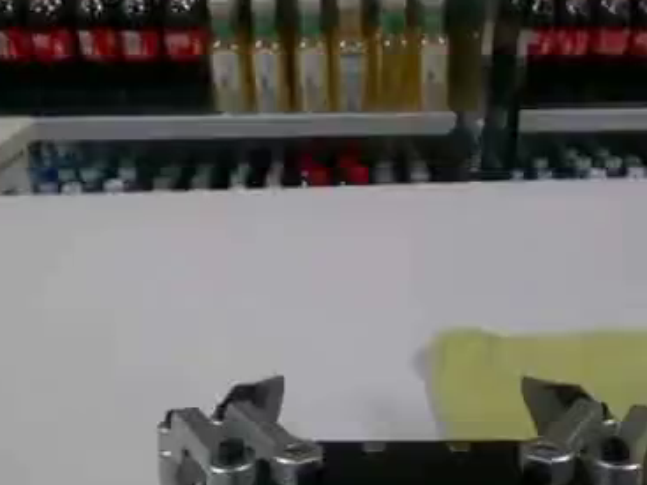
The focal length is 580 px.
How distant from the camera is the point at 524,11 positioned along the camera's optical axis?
2.942 ft

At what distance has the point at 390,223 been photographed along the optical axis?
19.56 inches

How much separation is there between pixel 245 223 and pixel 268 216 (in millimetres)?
22

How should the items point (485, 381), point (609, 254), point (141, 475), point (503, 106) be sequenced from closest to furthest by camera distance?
1. point (141, 475)
2. point (485, 381)
3. point (609, 254)
4. point (503, 106)

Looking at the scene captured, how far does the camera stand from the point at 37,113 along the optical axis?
41.45 inches

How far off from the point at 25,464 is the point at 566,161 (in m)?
1.18

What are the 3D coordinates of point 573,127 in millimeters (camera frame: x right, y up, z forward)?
(477, 218, 1069)

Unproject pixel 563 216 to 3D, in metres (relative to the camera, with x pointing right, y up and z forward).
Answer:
(0.214, 0.024, 0.503)

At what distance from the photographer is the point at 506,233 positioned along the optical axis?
0.47 metres

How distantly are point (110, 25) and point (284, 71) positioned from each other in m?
0.29

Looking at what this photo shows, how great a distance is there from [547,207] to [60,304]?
0.40m

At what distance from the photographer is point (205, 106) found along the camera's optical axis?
1064mm

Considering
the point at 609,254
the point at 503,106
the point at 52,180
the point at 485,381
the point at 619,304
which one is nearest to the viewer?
the point at 485,381

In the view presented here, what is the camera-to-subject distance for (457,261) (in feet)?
1.43

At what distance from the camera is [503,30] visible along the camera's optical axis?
90.5cm

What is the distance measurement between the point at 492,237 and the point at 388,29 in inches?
26.15

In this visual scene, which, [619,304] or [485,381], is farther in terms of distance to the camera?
[619,304]

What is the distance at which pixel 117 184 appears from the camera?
1.12m

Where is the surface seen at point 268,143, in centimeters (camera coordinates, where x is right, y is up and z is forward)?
(-11.2, 20.9, 124.8)

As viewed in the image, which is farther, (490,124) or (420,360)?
(490,124)

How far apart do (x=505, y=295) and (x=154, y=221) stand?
29.6 centimetres

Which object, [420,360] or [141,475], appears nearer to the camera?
[141,475]

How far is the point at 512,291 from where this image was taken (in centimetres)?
39.6
